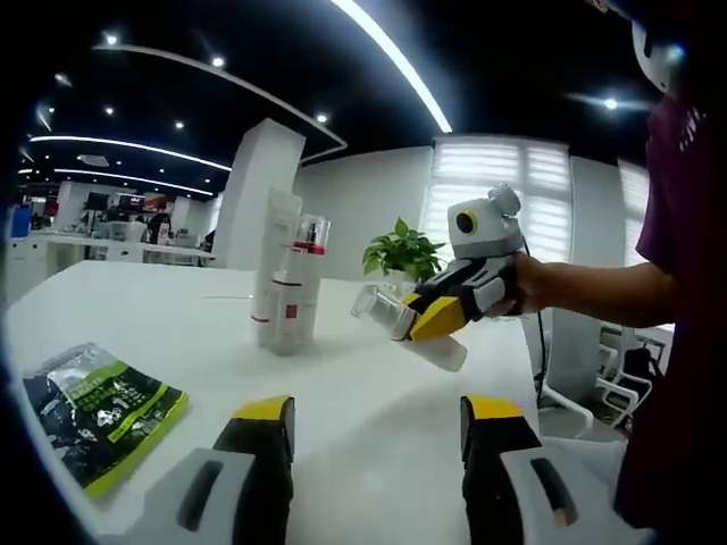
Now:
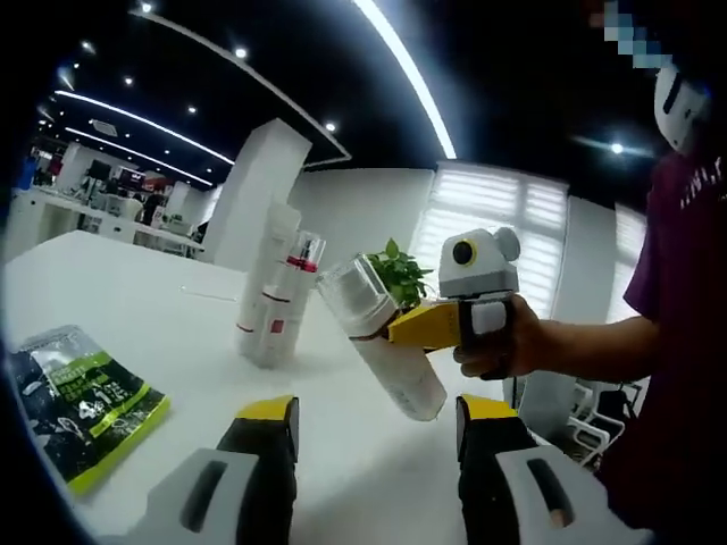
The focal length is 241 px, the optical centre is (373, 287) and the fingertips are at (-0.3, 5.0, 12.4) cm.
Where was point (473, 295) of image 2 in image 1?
[480, 260]
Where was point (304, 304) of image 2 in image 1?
[318, 287]
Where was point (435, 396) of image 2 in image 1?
[456, 353]
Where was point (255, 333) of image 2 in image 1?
[270, 322]
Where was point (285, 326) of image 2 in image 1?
[300, 310]
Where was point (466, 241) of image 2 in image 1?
[466, 212]
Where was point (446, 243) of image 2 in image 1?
[449, 214]
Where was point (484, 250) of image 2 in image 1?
[484, 218]
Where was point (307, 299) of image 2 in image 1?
[319, 281]
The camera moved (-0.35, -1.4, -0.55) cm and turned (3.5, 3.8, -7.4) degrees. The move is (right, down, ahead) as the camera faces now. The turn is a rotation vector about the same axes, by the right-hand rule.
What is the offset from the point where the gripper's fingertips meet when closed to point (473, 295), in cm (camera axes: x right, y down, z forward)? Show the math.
Same point in image 1: (480, 260)
Lens distortion: too large to triangulate
Depth by eye: about 21.2 cm
Right of the camera: about 9.3 cm
Down from the camera: about 0.8 cm
From the fingertips = (right, down, depth) - fingertips = (9.3, 0.8, 21.2) - (-0.3, 5.0, 12.4) = (9.6, -4.2, 8.8) cm
Between the fingers? no
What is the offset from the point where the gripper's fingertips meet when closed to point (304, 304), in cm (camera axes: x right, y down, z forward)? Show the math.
Same point in image 1: (318, 287)
Lens distortion: too large to triangulate
Depth by eye: about 27.8 cm
Right of the camera: about -8.2 cm
Down from the camera: about 2.1 cm
From the fingertips = (right, down, depth) - fingertips = (-8.2, 2.1, 27.8) - (-0.3, 5.0, 12.4) = (-7.9, -2.9, 15.4) cm
Between the fingers? no
